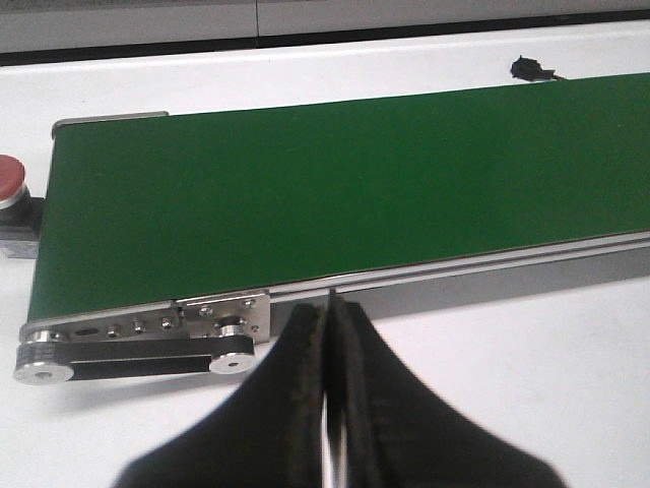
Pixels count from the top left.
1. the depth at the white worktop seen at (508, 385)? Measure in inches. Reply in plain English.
Relative to the camera, the white worktop seen at (508, 385) sits at a depth of 13.0 in.
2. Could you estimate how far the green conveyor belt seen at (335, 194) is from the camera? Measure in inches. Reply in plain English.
The estimated depth of the green conveyor belt seen at (335, 194) from the camera is 13.0 in.
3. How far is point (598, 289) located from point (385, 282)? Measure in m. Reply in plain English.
Going straight from point (598, 289) to point (385, 282) covers 0.183 m.
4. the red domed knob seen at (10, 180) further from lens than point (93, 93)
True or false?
False.
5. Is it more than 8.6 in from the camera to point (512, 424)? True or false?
True.
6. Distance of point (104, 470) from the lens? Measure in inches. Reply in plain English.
The estimated depth of point (104, 470) from the camera is 11.5 in.
